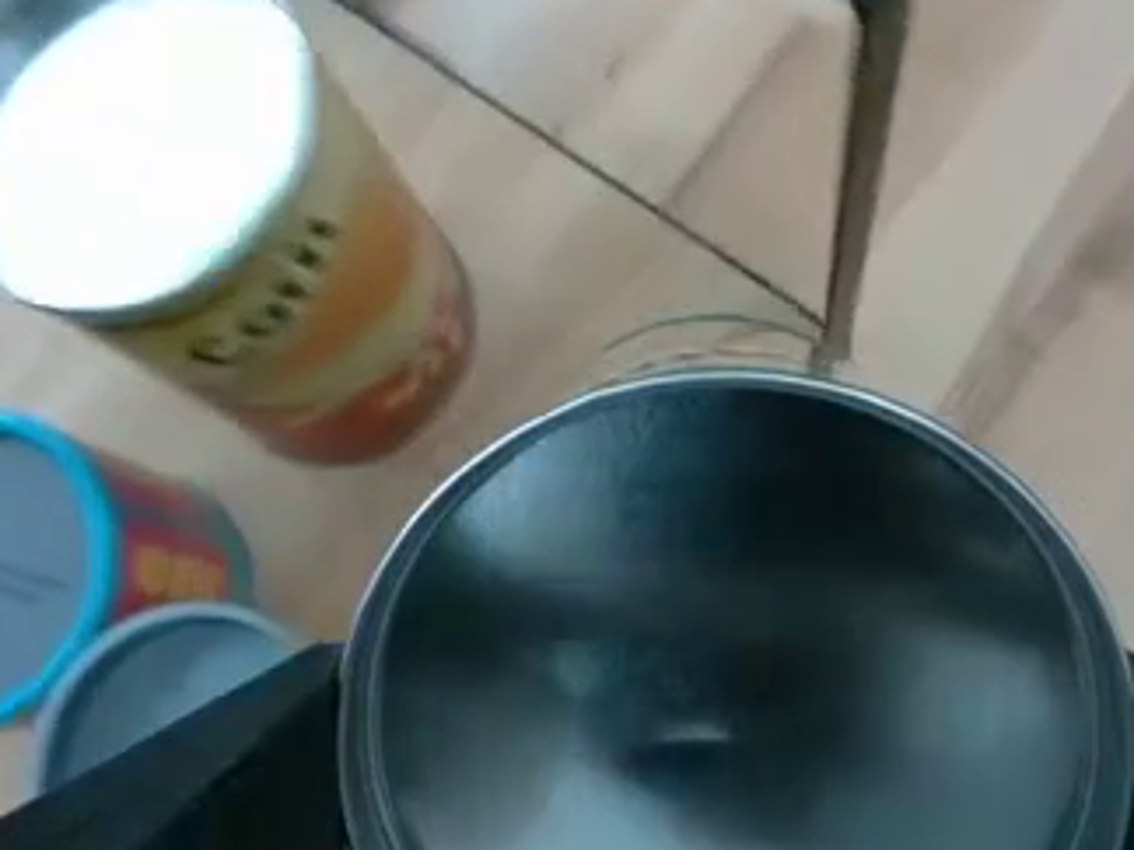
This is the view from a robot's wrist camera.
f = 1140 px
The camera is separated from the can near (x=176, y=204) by 7.1 in.
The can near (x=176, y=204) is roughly 2.2 in across.
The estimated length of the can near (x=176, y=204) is 4.4 in.
